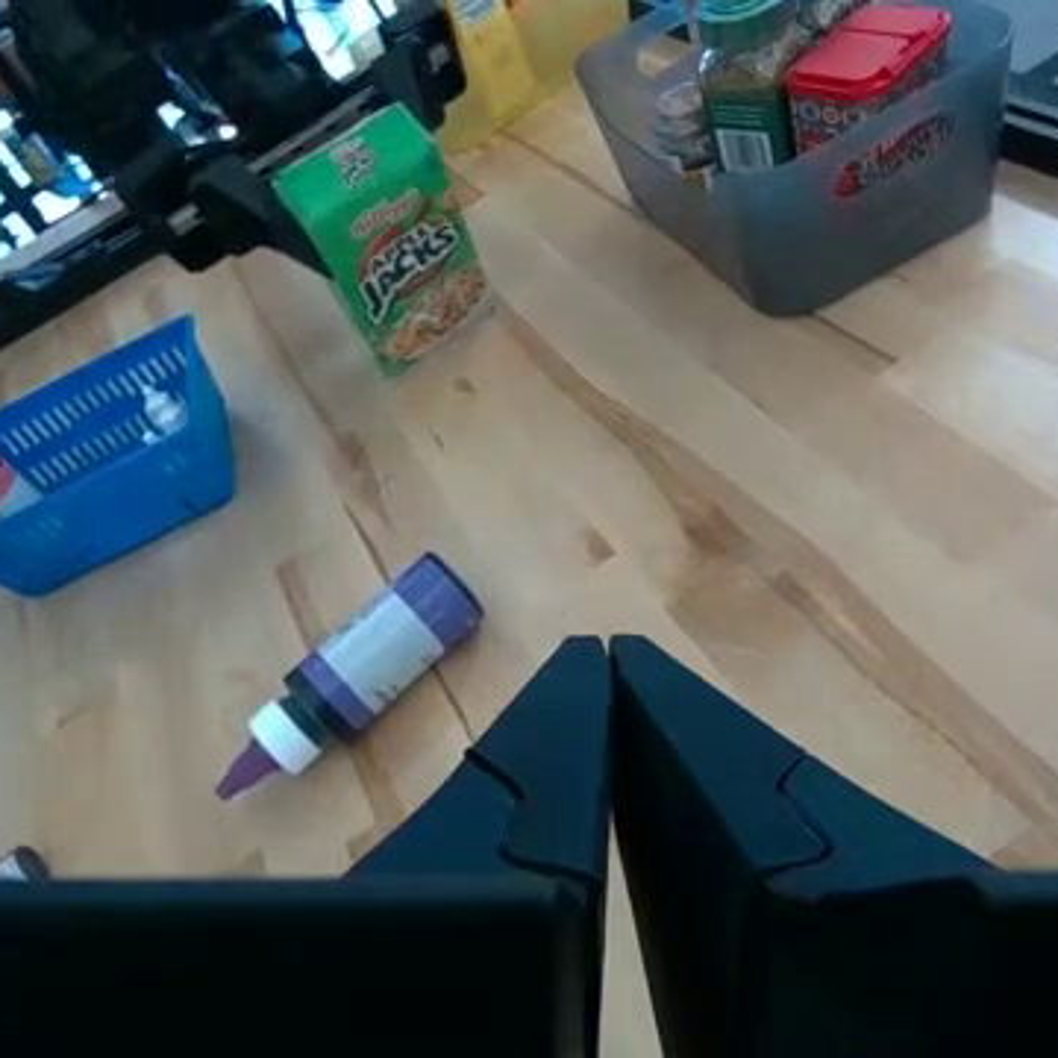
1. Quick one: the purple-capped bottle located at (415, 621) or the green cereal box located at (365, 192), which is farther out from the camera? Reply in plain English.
The farther one is the green cereal box.
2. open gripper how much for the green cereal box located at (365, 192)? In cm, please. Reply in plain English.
About 7.2cm across.
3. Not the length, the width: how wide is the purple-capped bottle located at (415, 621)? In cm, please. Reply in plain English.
3.4cm or so.
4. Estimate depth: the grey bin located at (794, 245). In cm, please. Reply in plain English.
The depth is 40.6cm.
